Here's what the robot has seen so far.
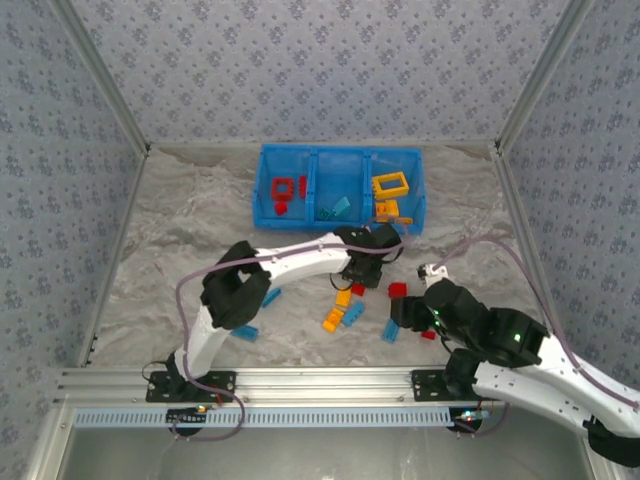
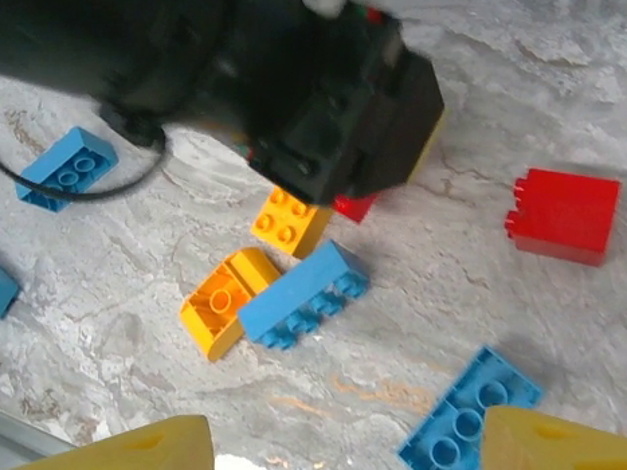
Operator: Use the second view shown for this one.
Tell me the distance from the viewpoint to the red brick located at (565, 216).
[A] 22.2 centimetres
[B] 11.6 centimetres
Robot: A
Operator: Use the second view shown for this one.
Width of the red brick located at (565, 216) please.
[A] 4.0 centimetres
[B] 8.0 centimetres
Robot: A
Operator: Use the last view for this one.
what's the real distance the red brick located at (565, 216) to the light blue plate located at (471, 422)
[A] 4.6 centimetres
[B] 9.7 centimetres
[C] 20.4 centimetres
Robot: B
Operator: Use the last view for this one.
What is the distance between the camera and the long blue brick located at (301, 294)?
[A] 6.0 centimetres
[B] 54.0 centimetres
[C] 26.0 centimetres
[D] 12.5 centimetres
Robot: C
